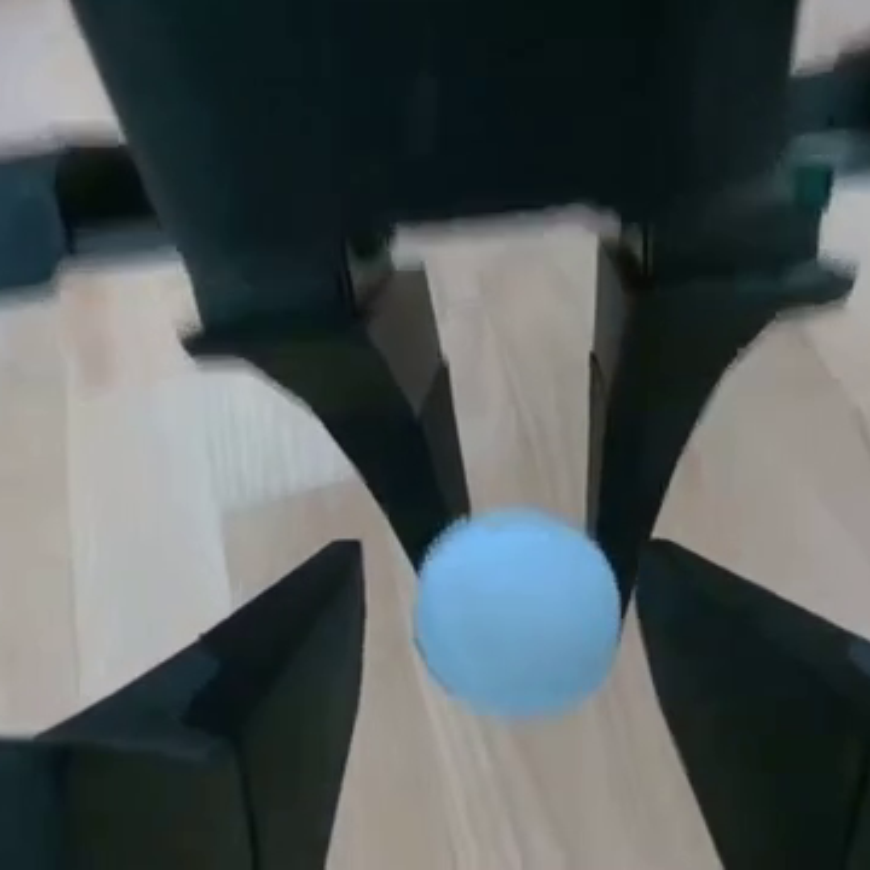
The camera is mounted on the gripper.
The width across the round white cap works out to 2.7 centimetres.
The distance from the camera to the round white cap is 9.9 centimetres.
